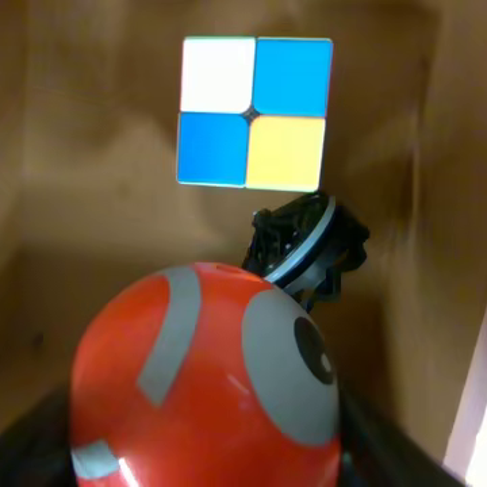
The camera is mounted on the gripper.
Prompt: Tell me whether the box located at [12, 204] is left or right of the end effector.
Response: left

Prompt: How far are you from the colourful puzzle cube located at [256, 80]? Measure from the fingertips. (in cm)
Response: 11 centimeters

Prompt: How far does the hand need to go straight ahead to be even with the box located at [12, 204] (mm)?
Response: 136 millimeters

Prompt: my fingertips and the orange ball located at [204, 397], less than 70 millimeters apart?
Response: yes

